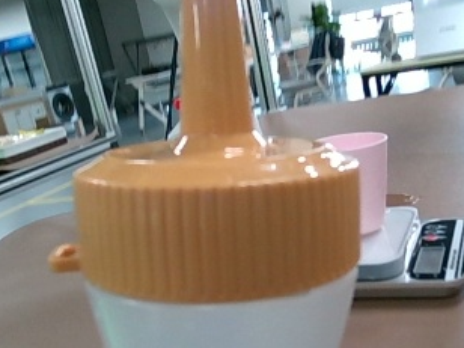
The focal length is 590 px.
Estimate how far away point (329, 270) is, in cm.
8.7
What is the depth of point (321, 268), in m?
0.086
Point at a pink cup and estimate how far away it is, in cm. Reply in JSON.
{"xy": [366, 146], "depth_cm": 49.8}
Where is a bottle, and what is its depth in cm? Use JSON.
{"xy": [216, 252], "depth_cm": 8.0}
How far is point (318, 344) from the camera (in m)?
0.093
